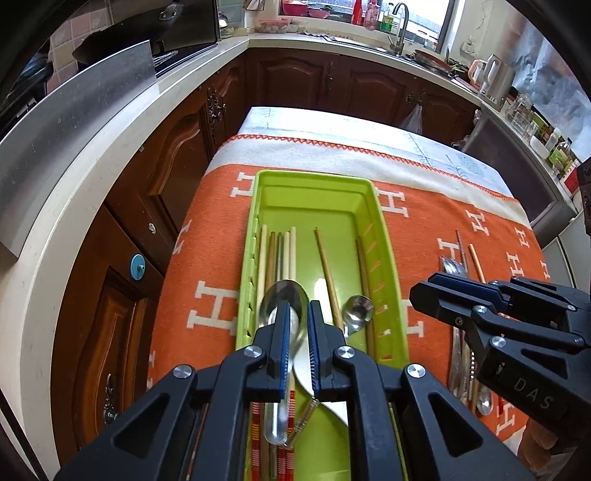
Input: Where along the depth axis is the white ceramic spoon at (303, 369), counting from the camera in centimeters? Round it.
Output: ~16 cm
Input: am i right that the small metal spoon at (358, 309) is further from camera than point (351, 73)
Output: nope
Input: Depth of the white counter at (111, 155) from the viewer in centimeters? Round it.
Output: ~16 cm
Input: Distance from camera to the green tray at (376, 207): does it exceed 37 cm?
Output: nope
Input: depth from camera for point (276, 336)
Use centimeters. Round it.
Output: ~9 cm
